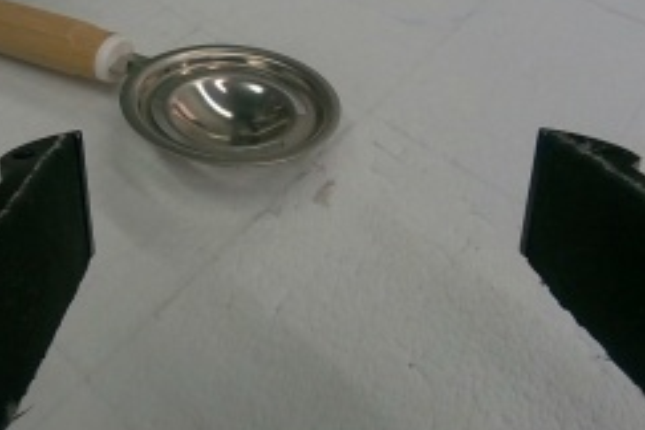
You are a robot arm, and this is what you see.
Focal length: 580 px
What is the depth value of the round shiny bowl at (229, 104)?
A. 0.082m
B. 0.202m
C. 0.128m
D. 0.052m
B
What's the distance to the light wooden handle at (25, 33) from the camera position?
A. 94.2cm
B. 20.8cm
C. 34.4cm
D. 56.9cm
B
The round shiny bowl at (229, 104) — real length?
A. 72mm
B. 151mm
A
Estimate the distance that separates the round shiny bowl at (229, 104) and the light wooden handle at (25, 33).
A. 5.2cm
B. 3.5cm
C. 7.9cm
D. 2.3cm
C
